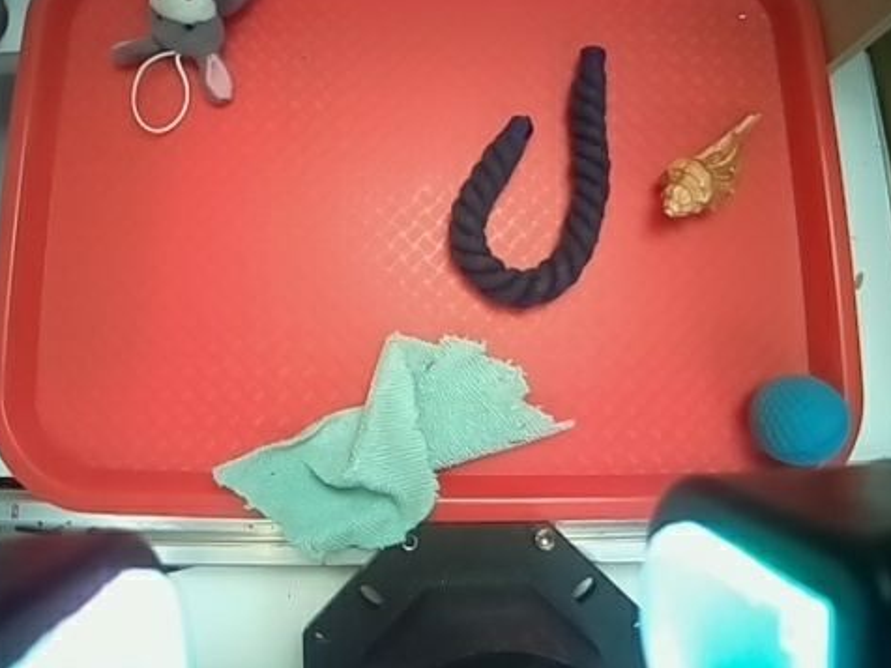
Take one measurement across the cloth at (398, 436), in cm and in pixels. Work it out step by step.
True size: about 13.1 cm
Opposite edges: (273, 521), (508, 363)
Apparent size = sqrt((508 - 273)^2 + (521 - 363)^2) = 283 px
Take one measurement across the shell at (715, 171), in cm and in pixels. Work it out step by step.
True size: about 2.4 cm
Opposite edges: (702, 150), (729, 193)
Apparent size = sqrt((729 - 702)^2 + (193 - 150)^2) = 51 px
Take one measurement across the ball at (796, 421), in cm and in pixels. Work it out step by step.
True size: about 4.3 cm
Opposite edges: (751, 421), (850, 421)
Apparent size = 850 - 751 = 99 px
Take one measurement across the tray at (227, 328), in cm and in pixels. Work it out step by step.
True size: about 41.9 cm
Opposite edges: (0, 217), (843, 217)
Apparent size = 843 - 0 = 843 px
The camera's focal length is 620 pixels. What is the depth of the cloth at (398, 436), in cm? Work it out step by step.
Distance = focal length * true size / apparent size = 620 * 13.1 / 283 = 28.7 cm
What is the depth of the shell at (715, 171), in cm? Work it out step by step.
Distance = focal length * true size / apparent size = 620 * 2.4 / 51 = 29.2 cm
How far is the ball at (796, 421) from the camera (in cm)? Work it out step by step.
Distance = focal length * true size / apparent size = 620 * 4.3 / 99 = 26.9 cm
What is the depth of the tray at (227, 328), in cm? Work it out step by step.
Distance = focal length * true size / apparent size = 620 * 41.9 / 843 = 30.8 cm
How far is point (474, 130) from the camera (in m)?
0.316
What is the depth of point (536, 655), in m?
0.198
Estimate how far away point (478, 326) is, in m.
0.305
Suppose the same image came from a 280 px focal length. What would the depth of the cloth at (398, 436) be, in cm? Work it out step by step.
Distance = focal length * true size / apparent size = 280 * 13.1 / 283 = 13.0 cm
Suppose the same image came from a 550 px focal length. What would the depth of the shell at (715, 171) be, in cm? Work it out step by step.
Distance = focal length * true size / apparent size = 550 * 2.4 / 51 = 25.9 cm
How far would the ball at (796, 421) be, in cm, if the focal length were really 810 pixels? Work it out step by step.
Distance = focal length * true size / apparent size = 810 * 4.3 / 99 = 35.2 cm
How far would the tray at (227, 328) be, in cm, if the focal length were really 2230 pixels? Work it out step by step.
Distance = focal length * true size / apparent size = 2230 * 41.9 / 843 = 110.8 cm
